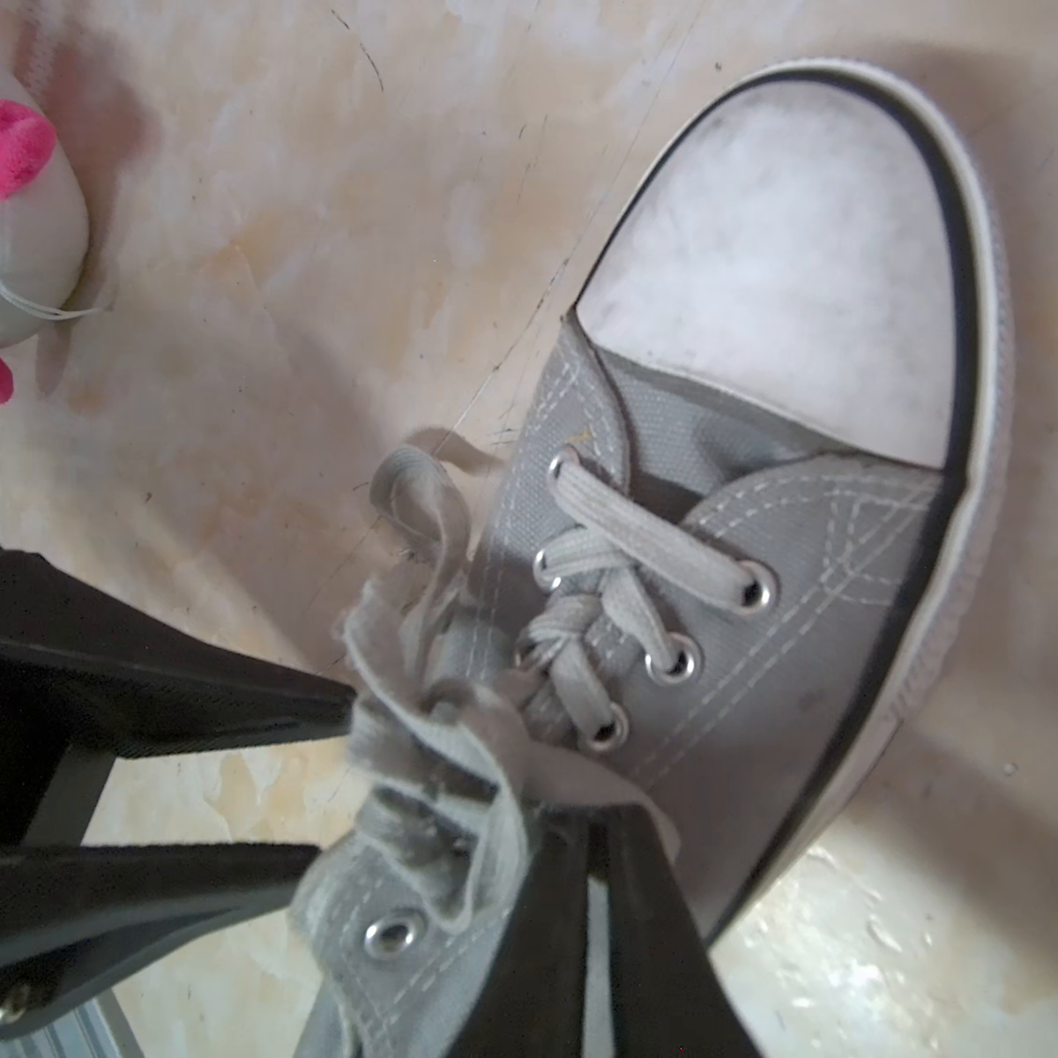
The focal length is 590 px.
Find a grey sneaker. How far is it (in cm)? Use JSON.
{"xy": [681, 644], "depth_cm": 9.8}
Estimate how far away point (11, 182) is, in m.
0.250
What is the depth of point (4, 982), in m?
0.123
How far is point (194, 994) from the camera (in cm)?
23.0
